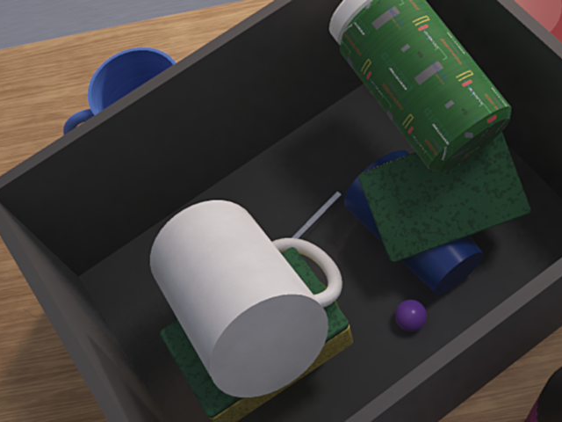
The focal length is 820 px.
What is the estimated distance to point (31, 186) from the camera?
2.028 feet

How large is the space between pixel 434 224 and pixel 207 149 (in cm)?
21.0

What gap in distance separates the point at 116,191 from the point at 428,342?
0.286 meters

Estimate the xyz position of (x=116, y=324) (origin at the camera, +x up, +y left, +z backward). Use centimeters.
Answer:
(-9.9, 14.3, -72.2)

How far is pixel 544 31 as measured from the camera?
0.586 meters

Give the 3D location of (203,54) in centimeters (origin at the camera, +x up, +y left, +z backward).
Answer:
(11.8, 5.9, -62.3)

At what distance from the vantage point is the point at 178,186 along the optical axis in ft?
2.408

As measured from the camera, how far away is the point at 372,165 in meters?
0.670

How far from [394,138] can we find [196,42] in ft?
0.771

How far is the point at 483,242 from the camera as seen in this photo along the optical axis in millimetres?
702

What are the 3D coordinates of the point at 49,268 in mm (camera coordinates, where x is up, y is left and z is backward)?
(-43, 174, -625)

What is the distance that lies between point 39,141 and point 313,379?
36.7cm

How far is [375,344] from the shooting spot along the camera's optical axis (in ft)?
2.225

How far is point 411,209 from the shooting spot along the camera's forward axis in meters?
0.635

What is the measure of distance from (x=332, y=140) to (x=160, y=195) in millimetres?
168

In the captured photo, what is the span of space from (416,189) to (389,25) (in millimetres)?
130

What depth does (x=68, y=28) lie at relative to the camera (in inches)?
78.13

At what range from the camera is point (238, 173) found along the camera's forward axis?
0.768 meters
